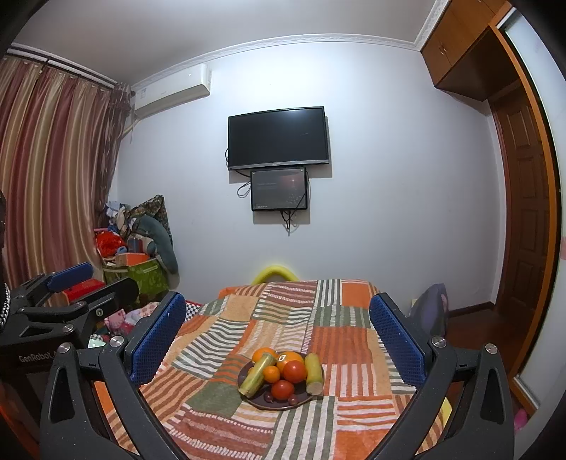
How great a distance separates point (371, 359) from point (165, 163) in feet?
6.531

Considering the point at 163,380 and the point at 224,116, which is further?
the point at 224,116

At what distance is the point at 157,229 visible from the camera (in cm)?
162.2

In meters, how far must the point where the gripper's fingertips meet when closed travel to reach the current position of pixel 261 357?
0.379

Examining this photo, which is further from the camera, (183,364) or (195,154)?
(195,154)

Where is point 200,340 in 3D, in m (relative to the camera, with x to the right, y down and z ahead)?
(-0.227, 0.317, 0.576)

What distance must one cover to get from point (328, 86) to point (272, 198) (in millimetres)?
1017

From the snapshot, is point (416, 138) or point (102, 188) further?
point (102, 188)

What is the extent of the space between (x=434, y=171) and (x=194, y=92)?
2.087 meters

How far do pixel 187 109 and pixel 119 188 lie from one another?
3.551 ft

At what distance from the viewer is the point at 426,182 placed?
134.3cm

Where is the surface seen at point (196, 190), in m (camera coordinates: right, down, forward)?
(-0.648, -0.355, 1.671)

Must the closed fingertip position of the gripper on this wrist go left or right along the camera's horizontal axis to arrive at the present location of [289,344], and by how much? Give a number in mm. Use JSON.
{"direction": "right", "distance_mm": 37}

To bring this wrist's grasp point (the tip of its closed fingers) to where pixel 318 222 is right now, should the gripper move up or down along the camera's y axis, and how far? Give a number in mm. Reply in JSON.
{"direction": "up", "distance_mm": 123}

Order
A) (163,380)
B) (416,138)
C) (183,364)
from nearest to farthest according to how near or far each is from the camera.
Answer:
(163,380)
(183,364)
(416,138)

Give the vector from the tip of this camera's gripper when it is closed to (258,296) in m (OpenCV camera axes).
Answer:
(-0.070, 0.197, 0.677)

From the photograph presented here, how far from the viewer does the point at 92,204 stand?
1453mm

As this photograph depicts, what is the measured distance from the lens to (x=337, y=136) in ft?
4.706

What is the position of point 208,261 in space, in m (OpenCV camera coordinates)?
(-0.552, 0.220, 1.716)

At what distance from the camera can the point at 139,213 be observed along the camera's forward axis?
5.258 ft

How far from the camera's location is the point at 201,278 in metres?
1.746

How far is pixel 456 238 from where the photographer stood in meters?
1.332

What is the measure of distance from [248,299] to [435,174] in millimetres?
1599

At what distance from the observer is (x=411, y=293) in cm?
145.2

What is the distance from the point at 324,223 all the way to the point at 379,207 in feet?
1.374

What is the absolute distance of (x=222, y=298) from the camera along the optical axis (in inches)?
32.06

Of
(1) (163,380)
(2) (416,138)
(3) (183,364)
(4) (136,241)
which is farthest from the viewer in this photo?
(4) (136,241)
